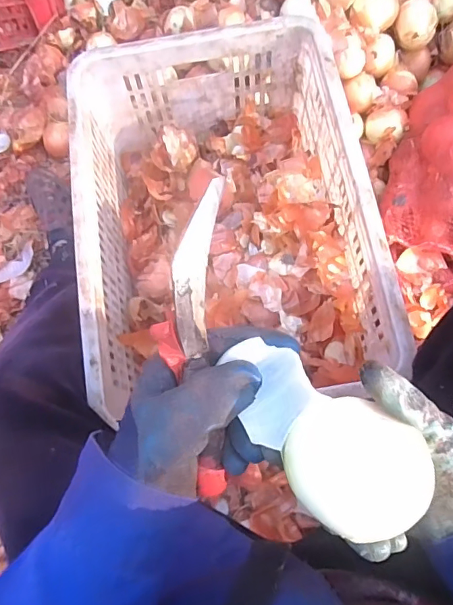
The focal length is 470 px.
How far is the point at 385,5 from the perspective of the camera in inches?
31.59

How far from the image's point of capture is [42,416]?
46.7 cm

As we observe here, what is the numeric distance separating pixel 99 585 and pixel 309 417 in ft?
0.488

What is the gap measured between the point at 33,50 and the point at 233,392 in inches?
37.48

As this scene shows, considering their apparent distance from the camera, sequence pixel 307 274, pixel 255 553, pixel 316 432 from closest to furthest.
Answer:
pixel 316 432, pixel 255 553, pixel 307 274

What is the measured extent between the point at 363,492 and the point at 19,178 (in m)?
0.886

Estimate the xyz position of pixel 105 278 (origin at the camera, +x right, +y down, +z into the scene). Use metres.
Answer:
(-0.159, -0.031, 0.622)

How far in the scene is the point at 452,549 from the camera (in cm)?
29.1

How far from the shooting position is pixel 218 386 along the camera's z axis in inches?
10.96

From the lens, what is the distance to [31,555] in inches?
11.05

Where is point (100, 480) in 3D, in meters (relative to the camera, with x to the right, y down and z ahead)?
(-0.076, 0.106, 0.285)

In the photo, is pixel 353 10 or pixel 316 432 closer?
pixel 316 432

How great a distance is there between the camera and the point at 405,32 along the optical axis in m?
0.826

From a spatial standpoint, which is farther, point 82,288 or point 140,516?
point 82,288

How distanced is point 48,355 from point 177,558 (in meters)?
0.257

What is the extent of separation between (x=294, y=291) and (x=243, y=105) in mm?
352

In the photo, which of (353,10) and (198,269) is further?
(353,10)

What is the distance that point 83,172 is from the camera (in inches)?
24.20

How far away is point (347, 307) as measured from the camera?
0.641 m

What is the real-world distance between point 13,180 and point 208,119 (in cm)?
40.4

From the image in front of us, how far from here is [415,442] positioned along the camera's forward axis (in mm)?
260

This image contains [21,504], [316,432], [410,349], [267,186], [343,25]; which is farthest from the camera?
[343,25]

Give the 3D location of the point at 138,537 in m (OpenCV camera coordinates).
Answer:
(-0.052, 0.138, 0.282)
